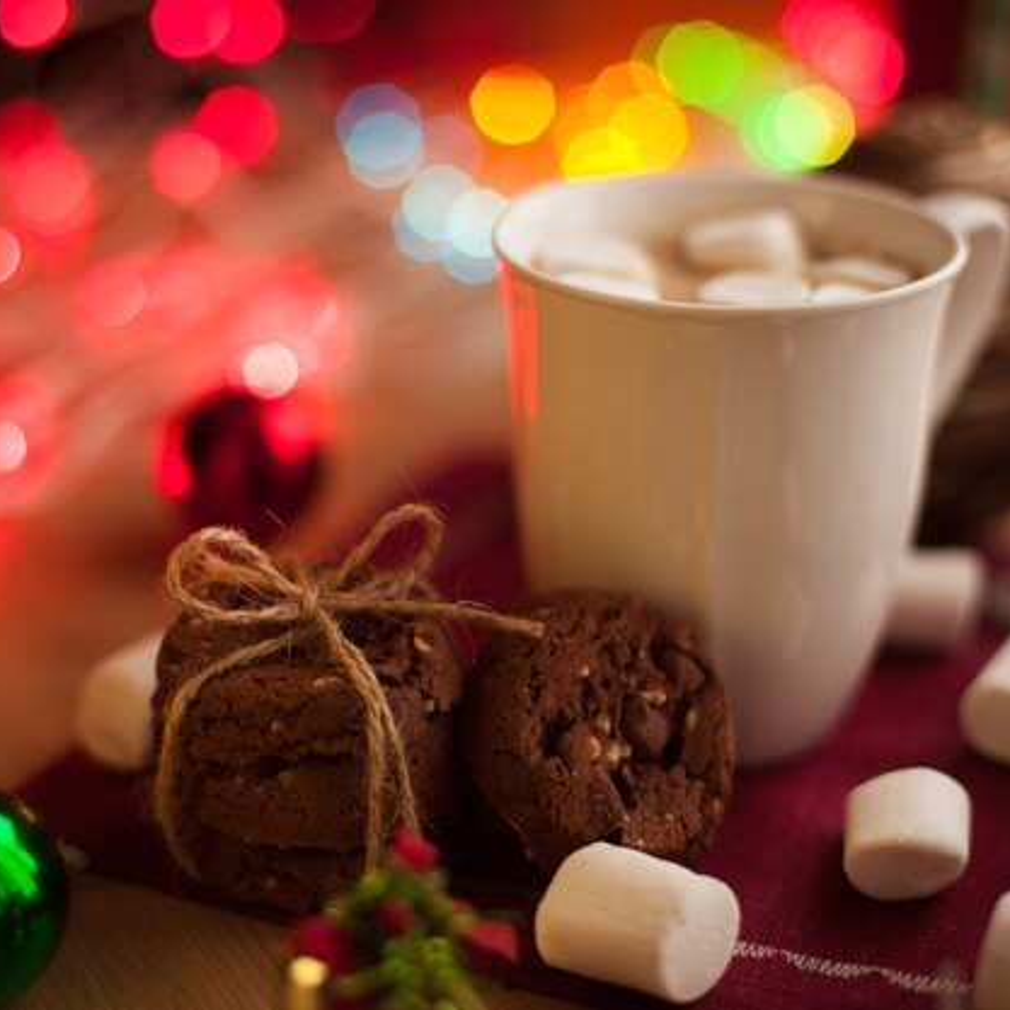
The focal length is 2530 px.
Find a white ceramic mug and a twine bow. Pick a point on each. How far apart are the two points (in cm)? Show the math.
White ceramic mug: pixel (742, 425), depth ≈ 44.5 cm
Twine bow: pixel (303, 616), depth ≈ 43.5 cm
Offset in the image plane ≈ 8.4 cm
Depth offset = 44.5 - 43.5 = 1.0 cm
Straight-line distance = sqrt(offset in the image plane^2 + depth offset^2) = sqrt(8.4^2 + 1.0^2) = 8.5 cm
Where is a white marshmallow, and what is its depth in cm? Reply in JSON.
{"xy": [638, 924], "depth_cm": 40.7}
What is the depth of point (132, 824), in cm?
46.2
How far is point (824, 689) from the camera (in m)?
0.477
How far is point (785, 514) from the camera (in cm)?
45.4
